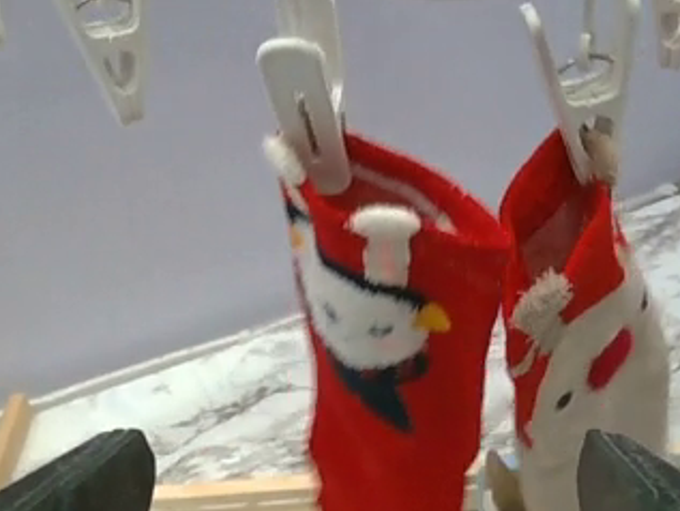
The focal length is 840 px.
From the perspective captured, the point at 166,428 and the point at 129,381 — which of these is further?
the point at 129,381

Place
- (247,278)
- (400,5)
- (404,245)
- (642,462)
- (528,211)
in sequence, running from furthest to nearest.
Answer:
(247,278) > (400,5) > (528,211) > (404,245) > (642,462)

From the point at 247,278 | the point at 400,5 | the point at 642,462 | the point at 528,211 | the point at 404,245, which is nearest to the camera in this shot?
the point at 642,462

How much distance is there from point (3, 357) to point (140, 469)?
59.0 centimetres

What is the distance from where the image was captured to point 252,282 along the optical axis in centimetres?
76.0

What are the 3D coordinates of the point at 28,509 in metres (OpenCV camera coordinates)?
(-0.038, 0.031, 0.103)

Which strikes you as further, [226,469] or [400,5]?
[400,5]

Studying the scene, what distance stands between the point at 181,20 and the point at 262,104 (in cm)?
9.3

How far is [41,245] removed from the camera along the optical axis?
25.71 inches

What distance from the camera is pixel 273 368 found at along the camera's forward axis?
725 mm

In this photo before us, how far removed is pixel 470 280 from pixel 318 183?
0.045m

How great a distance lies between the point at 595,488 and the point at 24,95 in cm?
54.5

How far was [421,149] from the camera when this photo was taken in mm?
777

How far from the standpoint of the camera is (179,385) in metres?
0.715

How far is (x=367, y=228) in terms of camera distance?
8.05 inches

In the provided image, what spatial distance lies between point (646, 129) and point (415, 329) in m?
0.772

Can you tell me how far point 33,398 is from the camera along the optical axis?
2.326 feet

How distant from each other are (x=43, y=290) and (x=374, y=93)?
311mm

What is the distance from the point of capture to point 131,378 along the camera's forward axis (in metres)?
0.724

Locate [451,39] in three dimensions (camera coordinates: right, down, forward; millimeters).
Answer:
(96, -182, 735)

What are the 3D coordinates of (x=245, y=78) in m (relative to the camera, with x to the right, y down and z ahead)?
(-0.071, -0.133, 0.665)

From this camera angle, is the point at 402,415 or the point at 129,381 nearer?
the point at 402,415

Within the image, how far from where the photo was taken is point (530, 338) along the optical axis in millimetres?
242
